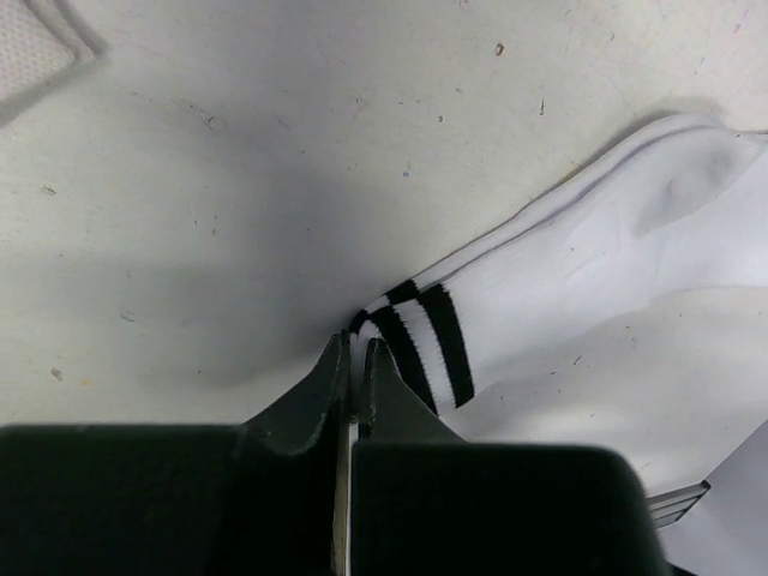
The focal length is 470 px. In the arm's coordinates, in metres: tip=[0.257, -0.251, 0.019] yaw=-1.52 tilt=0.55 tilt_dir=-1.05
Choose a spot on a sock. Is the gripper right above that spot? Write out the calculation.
Sock: pixel (667, 221)
Spot straight below the gripper: (350, 328)
Offset right in the picture ≈ 0.141 m
Offset up in the picture ≈ 0.011 m
Picture right, in the arm's axes = (cos(yaw), sin(yaw)) = (cos(-1.52), sin(-1.52)) = (0.051, -0.999)
Picture up, in the arm's axes = (-sin(yaw), cos(yaw)) = (0.999, 0.051)
Move = offset right × picture right + offset up × picture up = 0.141 × (0.051, -0.999) + 0.011 × (0.999, 0.051) = (0.018, -0.140) m
New position = tip + move = (0.257, -0.251) + (0.018, -0.140) = (0.275, -0.391) m
Length of the move = √(0.018² + (-0.140)²) = 0.141 m
Lined up (within 0.02 m)? 0.141 ≥ 0.02, so no
